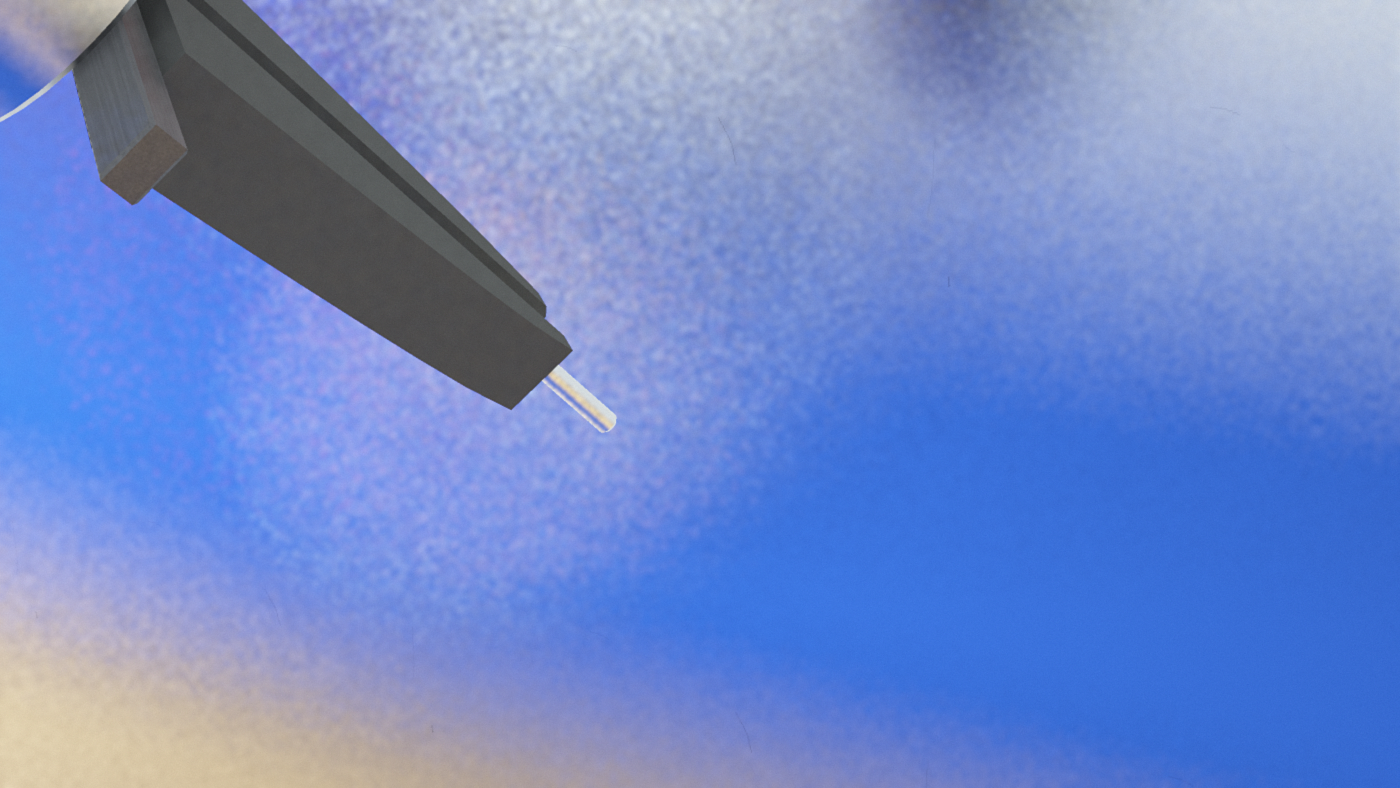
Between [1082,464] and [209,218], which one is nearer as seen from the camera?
[209,218]

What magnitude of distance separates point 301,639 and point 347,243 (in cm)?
30.7

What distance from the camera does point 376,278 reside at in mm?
307

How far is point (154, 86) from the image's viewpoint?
26.0cm

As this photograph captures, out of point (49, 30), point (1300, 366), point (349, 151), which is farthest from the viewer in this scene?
point (1300, 366)

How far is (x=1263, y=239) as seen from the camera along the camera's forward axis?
15.99 inches

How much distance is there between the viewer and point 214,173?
0.282 m

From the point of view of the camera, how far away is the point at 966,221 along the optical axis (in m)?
0.437

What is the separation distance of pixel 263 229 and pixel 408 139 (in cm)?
21.7

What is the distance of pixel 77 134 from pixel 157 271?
0.043m

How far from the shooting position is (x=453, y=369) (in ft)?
1.077

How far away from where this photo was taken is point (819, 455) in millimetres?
476

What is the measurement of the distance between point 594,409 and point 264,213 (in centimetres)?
8.7

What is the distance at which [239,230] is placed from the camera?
29.0 centimetres

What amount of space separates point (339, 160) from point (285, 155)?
0.016 meters

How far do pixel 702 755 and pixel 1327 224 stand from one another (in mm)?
216

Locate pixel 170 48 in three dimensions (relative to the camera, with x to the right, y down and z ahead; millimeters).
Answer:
(-70, -46, 273)

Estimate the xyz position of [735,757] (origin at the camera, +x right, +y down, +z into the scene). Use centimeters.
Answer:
(0.9, 9.2, 52.1)

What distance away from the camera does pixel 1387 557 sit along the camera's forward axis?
416 millimetres

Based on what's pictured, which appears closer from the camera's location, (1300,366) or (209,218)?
(209,218)

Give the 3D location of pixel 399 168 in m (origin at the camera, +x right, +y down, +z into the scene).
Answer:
(-0.050, -0.037, 0.340)

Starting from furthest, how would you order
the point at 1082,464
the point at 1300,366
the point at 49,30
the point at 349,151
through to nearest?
the point at 1082,464 → the point at 1300,366 → the point at 349,151 → the point at 49,30
